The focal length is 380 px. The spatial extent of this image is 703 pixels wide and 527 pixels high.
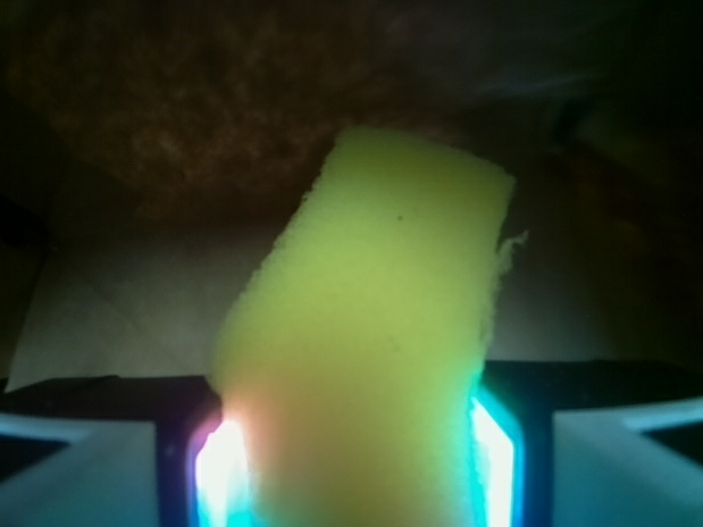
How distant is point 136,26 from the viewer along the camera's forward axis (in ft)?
0.237

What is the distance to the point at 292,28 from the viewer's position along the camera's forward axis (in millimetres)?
75

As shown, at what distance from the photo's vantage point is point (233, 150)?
9.3 centimetres

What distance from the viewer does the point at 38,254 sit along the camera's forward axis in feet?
0.308

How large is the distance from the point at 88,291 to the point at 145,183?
32 mm

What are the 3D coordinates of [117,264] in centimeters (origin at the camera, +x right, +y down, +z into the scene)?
(-6.1, 0.0, 9.4)

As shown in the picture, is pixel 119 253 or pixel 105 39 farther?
pixel 119 253

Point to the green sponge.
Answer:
(373, 329)

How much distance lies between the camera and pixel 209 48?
3.04 inches

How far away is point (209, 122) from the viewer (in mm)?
88

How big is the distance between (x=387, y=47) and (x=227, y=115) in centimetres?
4.0

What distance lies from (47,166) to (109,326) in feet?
0.143

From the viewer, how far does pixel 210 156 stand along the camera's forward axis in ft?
0.306

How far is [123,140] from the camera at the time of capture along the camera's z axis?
0.089m

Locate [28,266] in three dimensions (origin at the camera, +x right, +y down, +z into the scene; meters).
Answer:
(-0.086, 0.001, 0.092)

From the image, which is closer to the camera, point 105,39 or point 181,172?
point 105,39

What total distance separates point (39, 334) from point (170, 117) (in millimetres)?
64

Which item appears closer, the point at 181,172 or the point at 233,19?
the point at 233,19
